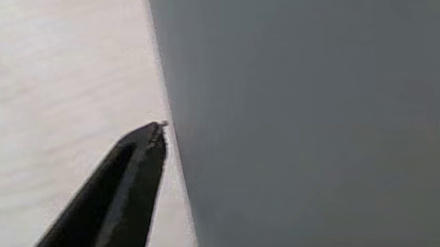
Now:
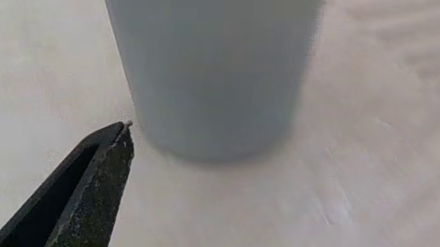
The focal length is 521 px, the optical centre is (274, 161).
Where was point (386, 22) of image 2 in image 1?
out of view
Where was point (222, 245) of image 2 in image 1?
out of view
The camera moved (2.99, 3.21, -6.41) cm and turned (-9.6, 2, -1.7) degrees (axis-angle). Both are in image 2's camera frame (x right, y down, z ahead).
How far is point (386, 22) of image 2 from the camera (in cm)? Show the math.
In image 1: out of view, so can't triangulate
Depth by eye: about 25.5 cm
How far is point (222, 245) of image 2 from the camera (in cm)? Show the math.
In image 1: out of view, so can't triangulate
Depth by eye: about 16.9 cm
